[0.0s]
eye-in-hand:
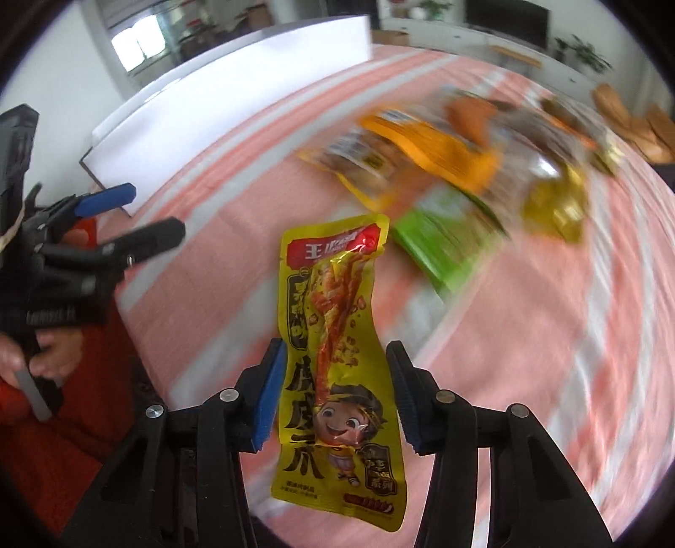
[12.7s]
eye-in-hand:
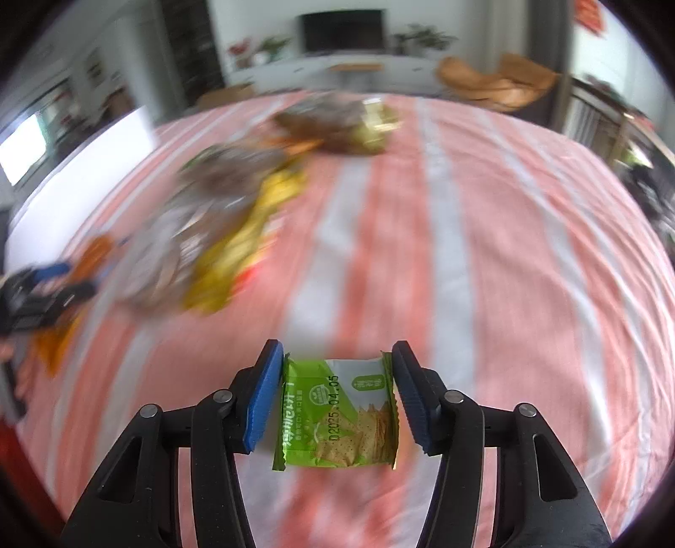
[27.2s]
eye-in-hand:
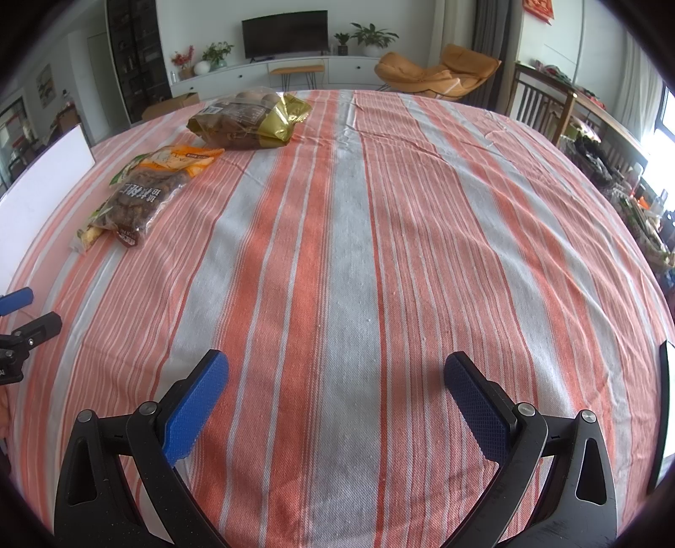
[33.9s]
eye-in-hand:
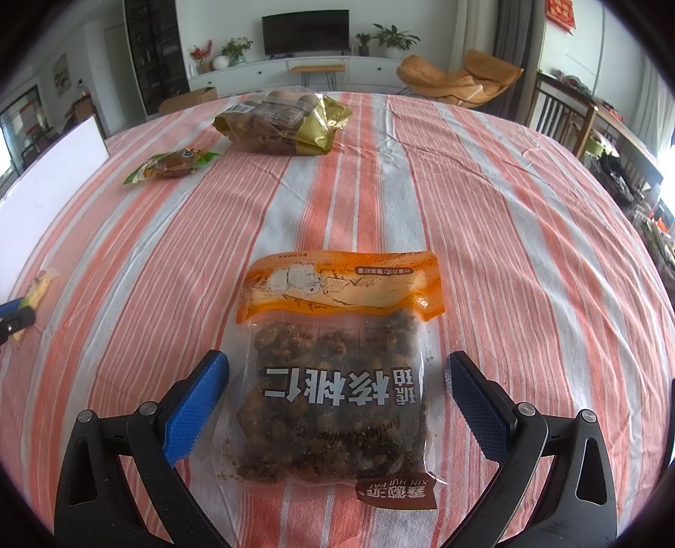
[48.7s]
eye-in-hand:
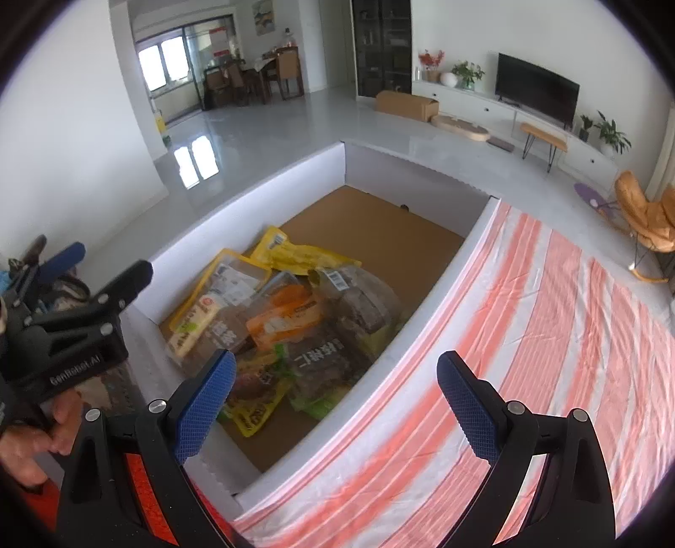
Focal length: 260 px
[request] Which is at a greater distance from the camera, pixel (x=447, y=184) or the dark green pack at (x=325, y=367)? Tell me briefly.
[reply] It would be pixel (x=447, y=184).
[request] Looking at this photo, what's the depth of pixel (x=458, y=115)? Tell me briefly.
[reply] 208.8 centimeters.
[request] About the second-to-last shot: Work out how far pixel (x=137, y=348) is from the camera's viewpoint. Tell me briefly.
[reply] 11.7 centimeters or so.
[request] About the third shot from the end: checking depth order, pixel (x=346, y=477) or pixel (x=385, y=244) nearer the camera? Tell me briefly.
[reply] Going with pixel (x=346, y=477).
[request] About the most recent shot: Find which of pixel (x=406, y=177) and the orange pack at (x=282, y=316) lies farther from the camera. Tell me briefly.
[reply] It's pixel (x=406, y=177).
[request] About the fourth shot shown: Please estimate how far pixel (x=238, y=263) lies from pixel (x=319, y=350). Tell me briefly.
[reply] ~8.5 centimeters
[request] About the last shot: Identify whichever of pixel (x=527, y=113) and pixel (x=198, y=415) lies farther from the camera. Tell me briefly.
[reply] Pixel (x=527, y=113), it's more distant.
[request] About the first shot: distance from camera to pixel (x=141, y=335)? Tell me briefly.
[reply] Estimated at 15.2 centimeters.
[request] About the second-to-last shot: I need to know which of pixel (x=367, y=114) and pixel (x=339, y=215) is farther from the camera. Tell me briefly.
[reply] Looks like pixel (x=367, y=114).
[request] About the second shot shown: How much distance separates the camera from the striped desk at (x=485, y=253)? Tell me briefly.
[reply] It's about 16.4 centimeters away.
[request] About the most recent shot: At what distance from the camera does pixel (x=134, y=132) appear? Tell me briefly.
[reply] About 114.4 centimeters from the camera.
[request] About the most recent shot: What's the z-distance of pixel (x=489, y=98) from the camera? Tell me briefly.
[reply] About 175.6 centimeters.
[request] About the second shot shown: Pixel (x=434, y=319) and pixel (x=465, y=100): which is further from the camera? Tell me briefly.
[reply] I'd go with pixel (x=465, y=100).
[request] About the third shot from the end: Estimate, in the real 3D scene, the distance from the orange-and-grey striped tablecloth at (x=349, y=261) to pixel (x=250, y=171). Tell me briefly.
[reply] They're about 14.0 centimeters apart.
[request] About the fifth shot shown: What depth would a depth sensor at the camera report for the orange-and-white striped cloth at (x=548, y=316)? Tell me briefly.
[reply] Maybe 28.8 centimeters.
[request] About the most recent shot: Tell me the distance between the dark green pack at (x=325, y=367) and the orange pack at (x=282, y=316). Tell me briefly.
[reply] approx 8.6 centimeters
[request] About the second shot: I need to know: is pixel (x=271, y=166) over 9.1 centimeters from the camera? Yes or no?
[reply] Yes.
